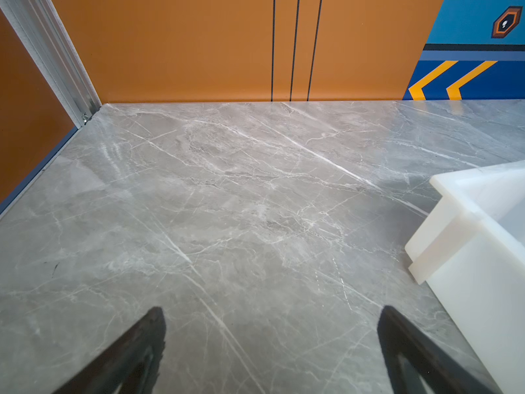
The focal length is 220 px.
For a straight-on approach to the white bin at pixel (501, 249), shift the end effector 12.6 centimeters to the right and 0.6 centimeters up.
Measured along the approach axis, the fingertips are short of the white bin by 3.4 centimeters.
